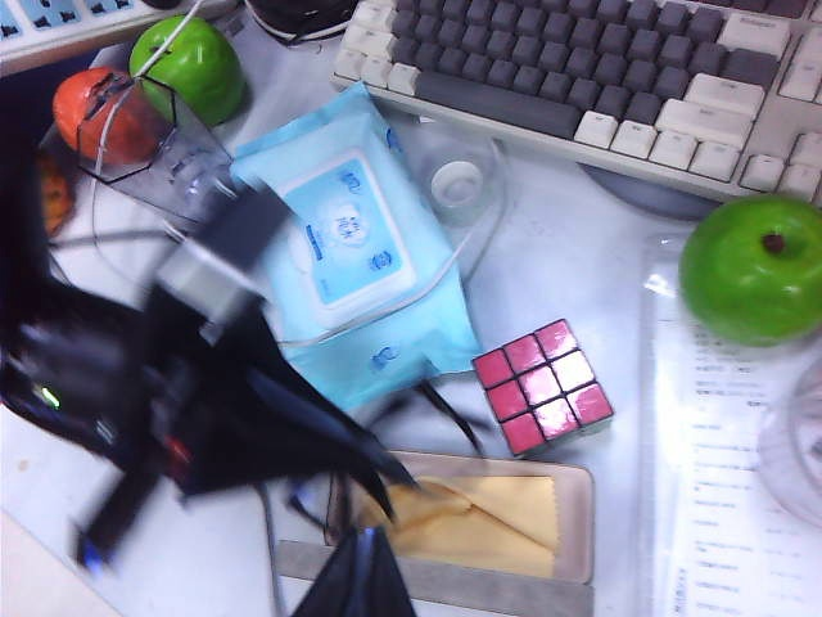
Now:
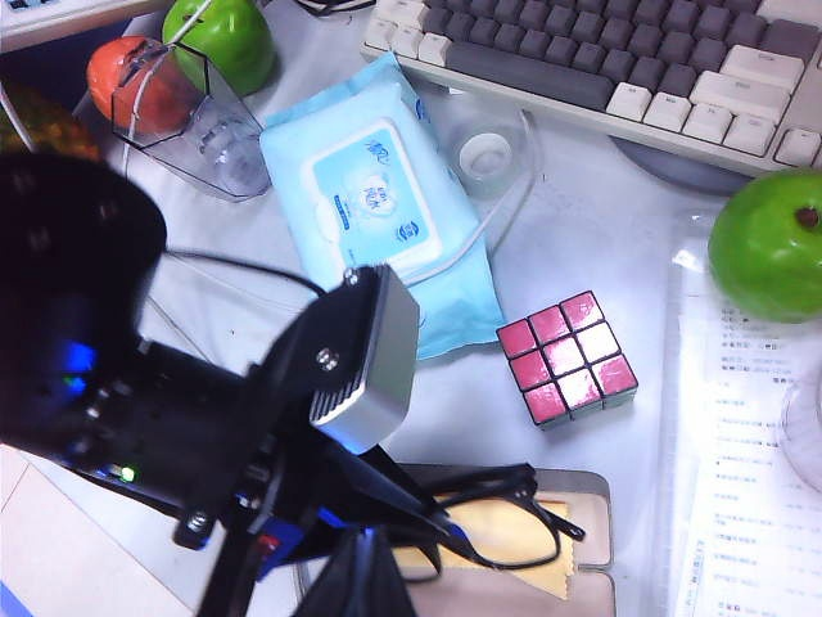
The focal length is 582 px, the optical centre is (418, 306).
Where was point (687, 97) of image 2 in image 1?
[653, 124]
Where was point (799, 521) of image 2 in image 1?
[779, 546]
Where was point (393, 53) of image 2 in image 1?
[363, 83]
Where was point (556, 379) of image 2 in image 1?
[533, 409]
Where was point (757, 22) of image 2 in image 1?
[718, 51]
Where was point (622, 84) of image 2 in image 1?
[588, 112]
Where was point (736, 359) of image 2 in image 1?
[710, 383]
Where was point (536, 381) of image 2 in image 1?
[513, 411]
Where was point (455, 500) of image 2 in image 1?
moved
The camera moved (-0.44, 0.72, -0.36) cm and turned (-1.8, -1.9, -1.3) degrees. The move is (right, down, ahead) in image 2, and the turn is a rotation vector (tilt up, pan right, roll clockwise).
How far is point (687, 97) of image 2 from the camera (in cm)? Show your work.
In image 1: (653, 124)
Lens distortion: small
With the camera's turn undone = (653, 124) rotated by (1.8, 1.9, 1.3) degrees = (683, 107)
Parallax in y = 107 - 97 = 10 px
Pixels from centre = 107 - 306 = -199 px
Depth = (focal length · move down - pixels from centre · move ahead) / parallax = (582 · 0.72 - (-199) · (-0.36)) / 10 = (419.04 - 71.64) / 10 = 347.4 / 10 = 34.7 cm
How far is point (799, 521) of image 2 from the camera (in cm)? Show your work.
In image 1: (779, 546)
Lens distortion: small
With the camera's turn undone = (779, 546) rotated by (1.8, 1.9, 1.3) degrees = (796, 538)
Parallax in y = 538 - 521 = 17 px
Pixels from centre = 538 - 306 = 232 px
Depth = (focal length · move down - pixels from centre · move ahead) / parallax = (582 · 0.72 - 232 · (-0.36)) / 17 = (419.04 - (-83.52)) / 17 = 502.56 / 17 = 29.6 cm
